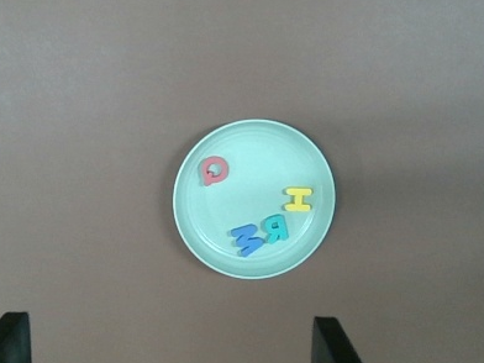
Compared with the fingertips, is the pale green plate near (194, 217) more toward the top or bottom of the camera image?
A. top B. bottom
A
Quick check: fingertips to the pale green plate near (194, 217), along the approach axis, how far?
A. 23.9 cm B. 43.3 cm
B
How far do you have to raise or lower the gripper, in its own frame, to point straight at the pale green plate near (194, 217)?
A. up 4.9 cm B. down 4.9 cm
B
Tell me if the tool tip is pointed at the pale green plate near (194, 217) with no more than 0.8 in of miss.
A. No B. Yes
A
